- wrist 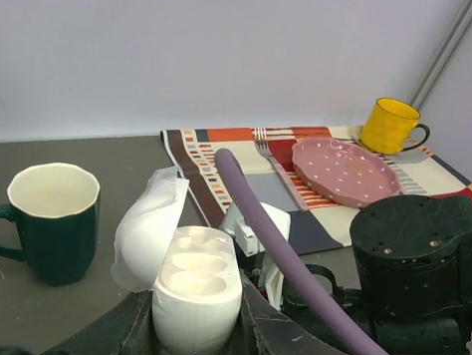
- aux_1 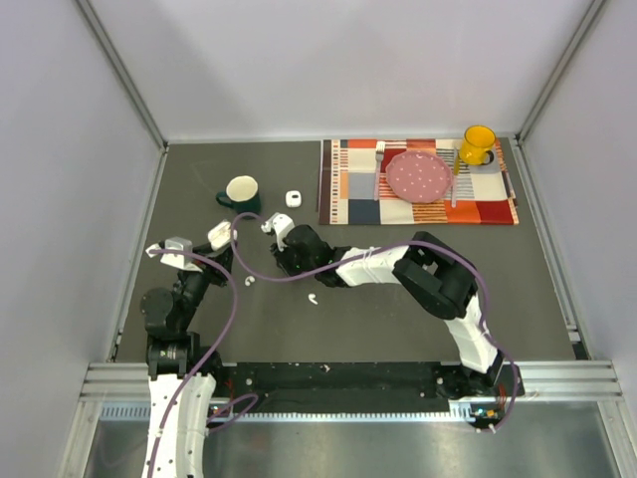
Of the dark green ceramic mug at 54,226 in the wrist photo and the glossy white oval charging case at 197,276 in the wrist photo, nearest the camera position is the glossy white oval charging case.
